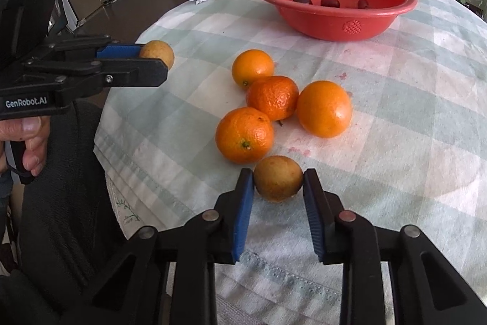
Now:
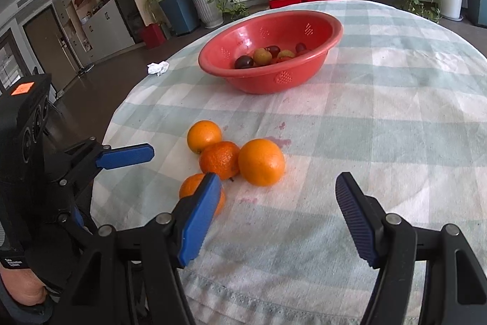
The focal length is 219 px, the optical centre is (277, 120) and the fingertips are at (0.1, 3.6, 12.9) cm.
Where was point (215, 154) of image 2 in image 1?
[273, 88]
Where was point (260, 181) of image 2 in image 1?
[322, 130]
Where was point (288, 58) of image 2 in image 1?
[358, 9]
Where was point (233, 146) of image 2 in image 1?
[293, 84]
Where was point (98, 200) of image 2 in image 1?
[107, 127]
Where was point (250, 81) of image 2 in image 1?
[313, 21]
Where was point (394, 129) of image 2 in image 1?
[454, 112]
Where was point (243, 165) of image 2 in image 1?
[305, 107]
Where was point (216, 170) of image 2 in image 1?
[271, 108]
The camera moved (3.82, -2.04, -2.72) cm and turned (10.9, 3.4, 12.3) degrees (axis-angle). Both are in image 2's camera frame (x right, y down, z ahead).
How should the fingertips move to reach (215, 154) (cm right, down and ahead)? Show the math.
Match in image 1: (273, 88)
Lens distortion: small
With the camera's turn undone = (273, 88) rotated by (-10.9, -3.4, -12.3) degrees = (258, 133)
Parallax in x = 258 - 215 = 43 px
Pixels from centre = 258 - 277 = -19 px
Depth = (focal length * move right - pixels from centre * move ahead) / parallax = (219 * 3.82 - (-19) * (-2.72)) / 43 = (836.58 - 51.68) / 43 = 784.9 / 43 = 18.3 cm
Right of the camera: about -5.3 cm
Down from the camera: about 3.0 cm
Offset = (right, down, depth) - fingertips = (-5.3, 3.0, 18.3) - (0.1, 3.6, 12.9) = (-5.4, -0.6, 5.4) cm
Would the fingertips close on that exact spot? no
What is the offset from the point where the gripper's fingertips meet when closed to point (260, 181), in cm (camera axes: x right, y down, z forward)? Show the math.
Match in image 1: (322, 130)
Lens distortion: small
With the camera's turn undone = (322, 130) rotated by (-10.9, -3.4, -12.3) degrees = (315, 163)
Parallax in x = 315 - 260 = 55 px
Pixels from centre = 315 - 277 = 38 px
Depth = (focal length * move right - pixels from centre * move ahead) / parallax = (219 * 3.82 - 38 * (-2.72)) / 55 = (836.58 - (-103.36)) / 55 = 939.94 / 55 = 17.1 cm
Right of the camera: about -1.3 cm
Down from the camera: about 5.0 cm
Offset = (right, down, depth) - fingertips = (-1.3, 5.0, 17.1) - (0.1, 3.6, 12.9) = (-1.4, 1.4, 4.2) cm
Would the fingertips close on that exact spot? no
